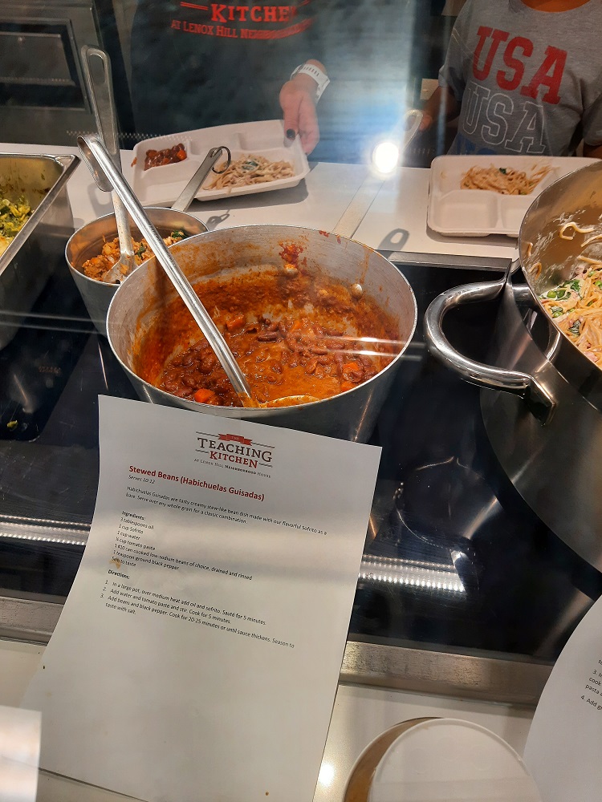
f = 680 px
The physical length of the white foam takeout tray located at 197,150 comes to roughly 237 millimeters.
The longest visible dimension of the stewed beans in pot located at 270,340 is 261 millimeters.
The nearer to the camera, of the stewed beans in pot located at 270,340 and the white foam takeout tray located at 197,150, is the stewed beans in pot.
